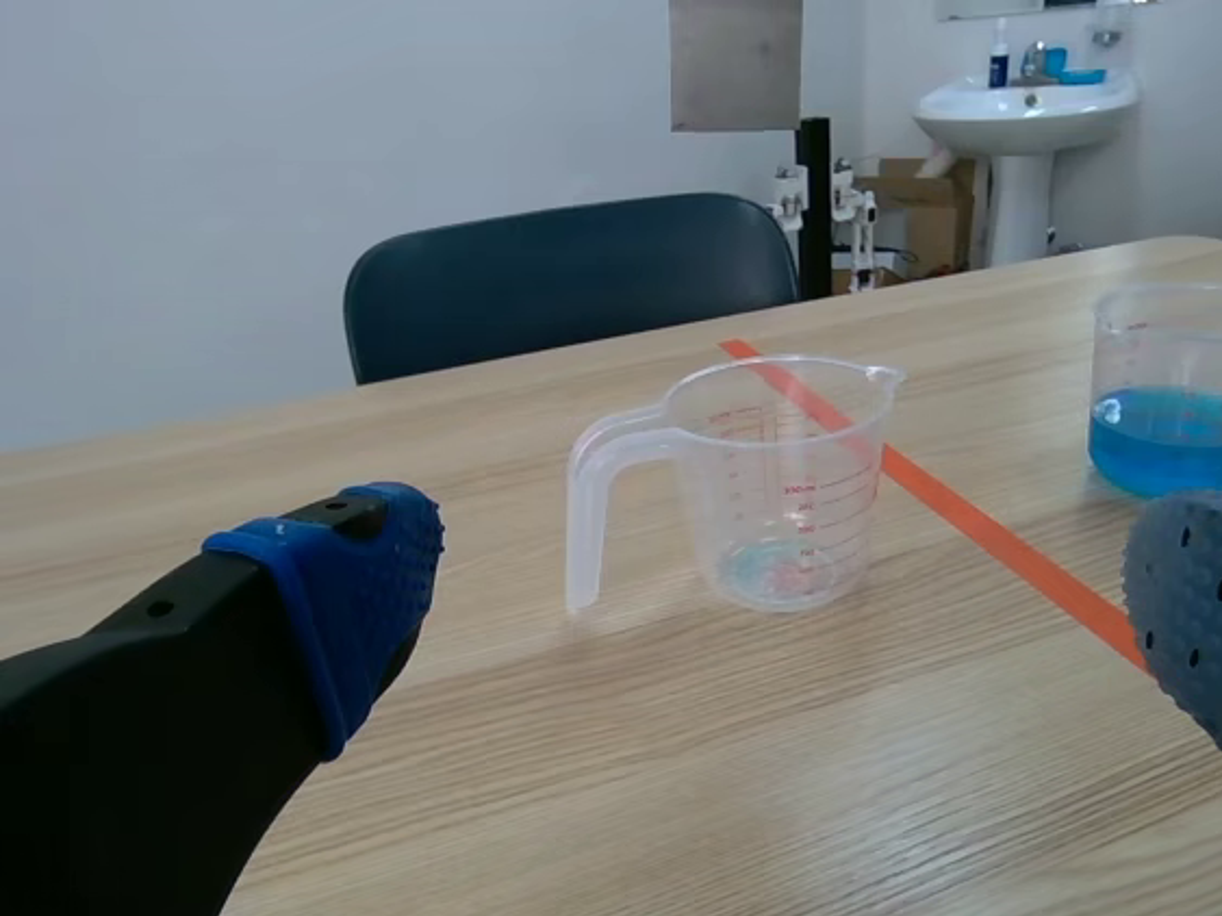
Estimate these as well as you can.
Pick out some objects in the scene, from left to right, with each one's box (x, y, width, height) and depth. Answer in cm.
- dark blue chair: [345, 193, 454, 191], 78.6 cm
- clear plastic measuring cup: [567, 356, 338, 256], 30.8 cm
- cardboard box: [831, 250, 76, 45], 244.5 cm
- cardboard box: [857, 158, 118, 122], 224.3 cm
- white pedestal sink: [916, 72, 224, 195], 201.8 cm
- soap bottle: [990, 17, 19, 72], 206.6 cm
- silver faucet: [1014, 41, 45, 46], 208.1 cm

